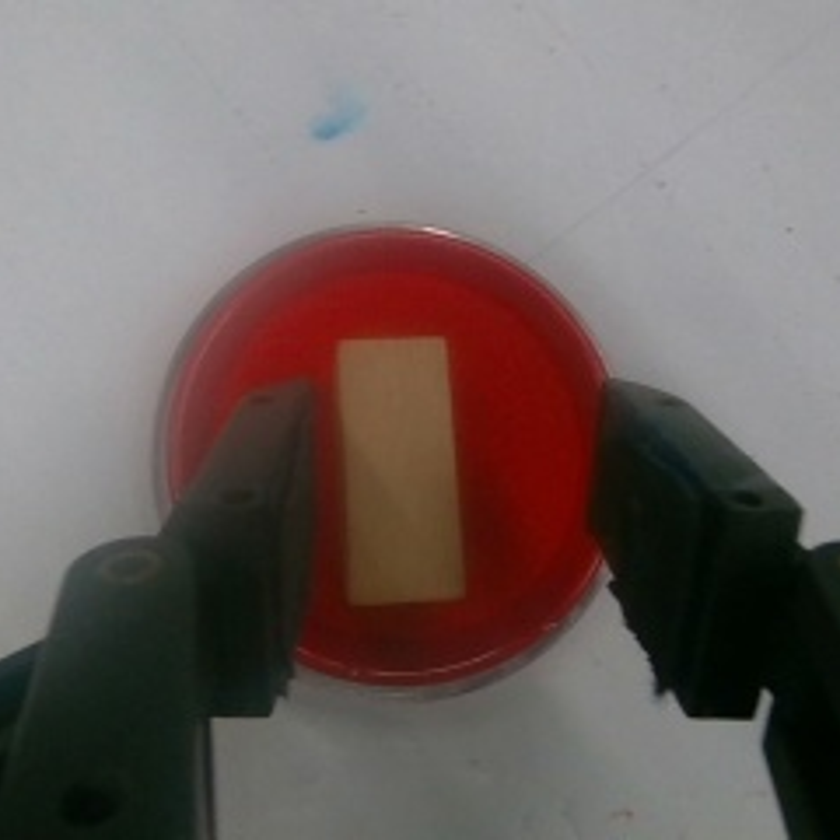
Measured across, the tan rectangular strip comes to 1.3 centimetres.
Seen from the camera, the tan rectangular strip lies at a depth of 8.7 centimetres.
The estimated length of the tan rectangular strip is 3.1 centimetres.
